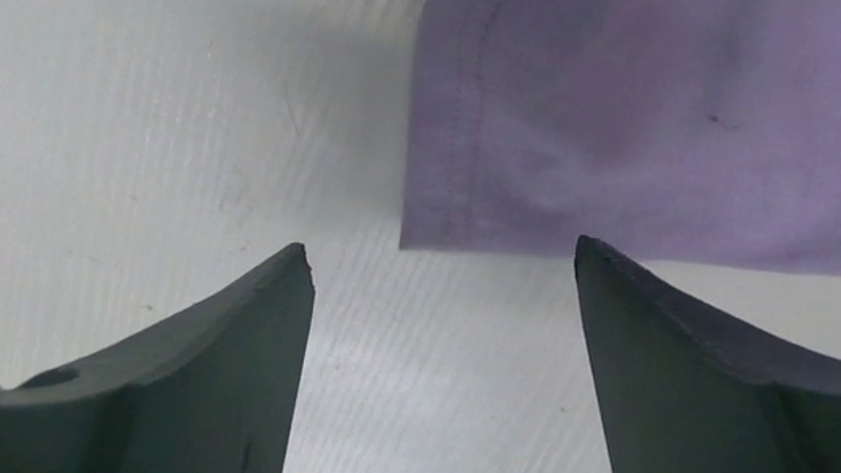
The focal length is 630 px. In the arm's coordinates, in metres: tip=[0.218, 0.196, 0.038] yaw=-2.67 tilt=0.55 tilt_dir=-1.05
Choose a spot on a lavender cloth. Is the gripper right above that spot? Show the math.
Lavender cloth: pixel (688, 55)
Where the gripper would land: (446, 209)
Error right in the picture ≈ 0.058 m
Error up in the picture ≈ 0.045 m
Picture right, in the arm's axes = (cos(yaw), sin(yaw)) = (cos(-2.67), sin(-2.67)) = (-0.891, -0.454)
Picture up, in the arm's axes = (-sin(yaw), cos(yaw)) = (0.454, -0.891)
Move = error right * picture right + error up * picture up = 0.058 * (-0.891, -0.454) + 0.045 * (0.454, -0.891) = (-0.031, -0.066) m
Goal = tip + move = (0.218, 0.196) + (-0.031, -0.066) = (0.187, 0.130) m
Length of the move = sqrt((-0.031)^2 + (-0.066)^2) = 0.073 m
Lined up (within 0.02 m)? 0.073 >= 0.02, so no
